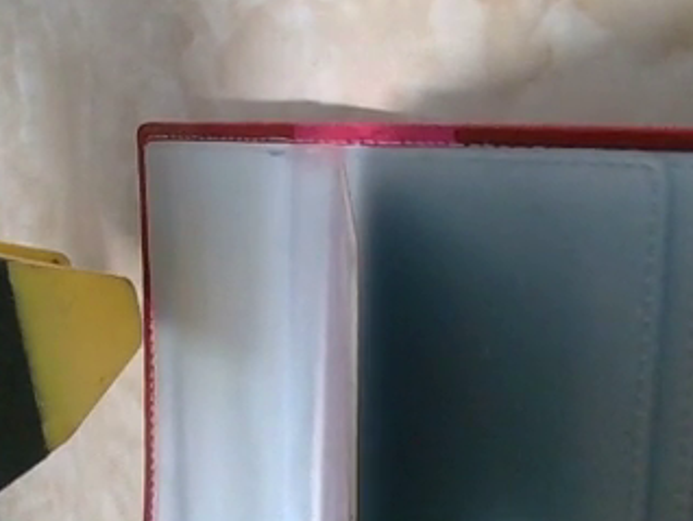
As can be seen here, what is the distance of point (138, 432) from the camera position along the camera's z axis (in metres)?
0.239

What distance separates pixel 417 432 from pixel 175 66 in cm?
12.3

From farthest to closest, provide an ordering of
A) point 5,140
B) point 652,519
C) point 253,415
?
point 5,140
point 253,415
point 652,519

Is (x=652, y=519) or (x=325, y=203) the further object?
(x=325, y=203)

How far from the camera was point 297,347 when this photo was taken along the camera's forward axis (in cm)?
13.3

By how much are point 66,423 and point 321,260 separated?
0.063 m

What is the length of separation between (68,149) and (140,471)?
10.1 centimetres

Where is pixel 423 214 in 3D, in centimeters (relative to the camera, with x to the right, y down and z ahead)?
(1.0, -0.6, 11.0)

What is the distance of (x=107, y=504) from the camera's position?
0.863 feet

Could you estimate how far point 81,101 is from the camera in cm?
25.3

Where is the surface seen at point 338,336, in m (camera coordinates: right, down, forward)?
(-0.001, 0.011, 0.123)

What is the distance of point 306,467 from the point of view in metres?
0.132

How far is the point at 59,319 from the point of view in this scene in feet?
0.507

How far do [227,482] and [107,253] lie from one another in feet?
0.361

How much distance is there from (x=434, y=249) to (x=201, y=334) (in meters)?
0.066

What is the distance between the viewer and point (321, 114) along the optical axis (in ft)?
0.513

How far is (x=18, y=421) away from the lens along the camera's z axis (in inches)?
5.87

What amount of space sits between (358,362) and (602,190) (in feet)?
0.143

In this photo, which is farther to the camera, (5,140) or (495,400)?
(5,140)

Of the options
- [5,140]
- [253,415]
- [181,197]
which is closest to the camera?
[253,415]

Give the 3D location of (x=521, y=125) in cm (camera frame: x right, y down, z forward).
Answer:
(2.4, -1.8, 11.8)

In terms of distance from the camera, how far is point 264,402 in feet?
0.465

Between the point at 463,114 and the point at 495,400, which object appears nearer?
the point at 495,400
